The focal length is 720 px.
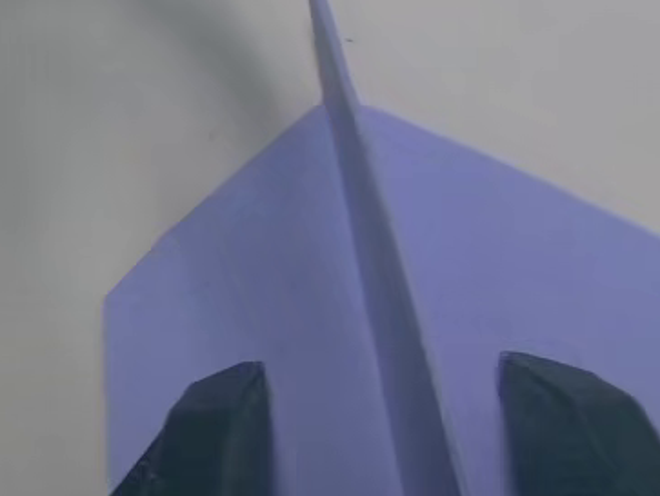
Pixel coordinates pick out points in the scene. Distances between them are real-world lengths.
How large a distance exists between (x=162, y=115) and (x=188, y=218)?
3.4 cm

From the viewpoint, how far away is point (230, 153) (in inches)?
5.82

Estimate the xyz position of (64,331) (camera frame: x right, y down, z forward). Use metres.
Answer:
(-0.047, 0.015, 0.124)

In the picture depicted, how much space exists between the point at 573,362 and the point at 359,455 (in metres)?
0.043

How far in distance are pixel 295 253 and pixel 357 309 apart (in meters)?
0.015

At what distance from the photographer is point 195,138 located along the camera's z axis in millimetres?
149

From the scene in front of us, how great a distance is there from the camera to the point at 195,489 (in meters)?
0.066

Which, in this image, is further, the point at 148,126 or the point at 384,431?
the point at 148,126

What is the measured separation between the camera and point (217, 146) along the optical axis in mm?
148

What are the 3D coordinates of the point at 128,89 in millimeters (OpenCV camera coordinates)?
(-42, -33, 152)

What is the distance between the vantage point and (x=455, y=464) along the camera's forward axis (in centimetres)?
8.9

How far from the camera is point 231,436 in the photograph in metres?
0.073

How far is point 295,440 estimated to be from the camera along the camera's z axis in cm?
9.7

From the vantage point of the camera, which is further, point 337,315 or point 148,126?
point 148,126

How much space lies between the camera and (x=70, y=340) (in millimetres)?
123
